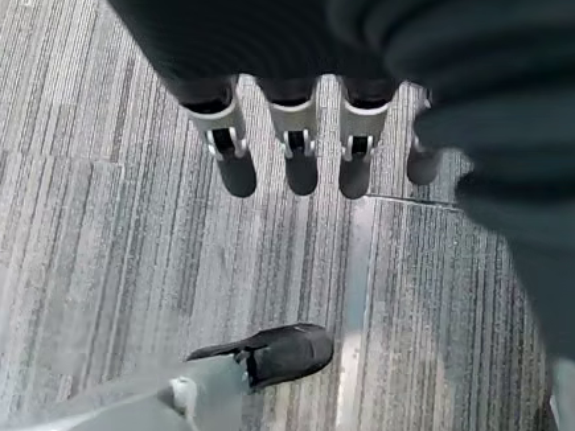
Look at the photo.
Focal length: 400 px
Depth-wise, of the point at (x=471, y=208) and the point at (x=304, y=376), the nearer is the point at (x=471, y=208).
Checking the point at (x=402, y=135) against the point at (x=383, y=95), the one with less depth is the point at (x=383, y=95).
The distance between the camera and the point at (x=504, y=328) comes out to 506mm.
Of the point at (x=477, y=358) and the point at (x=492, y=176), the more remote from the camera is the point at (x=477, y=358).
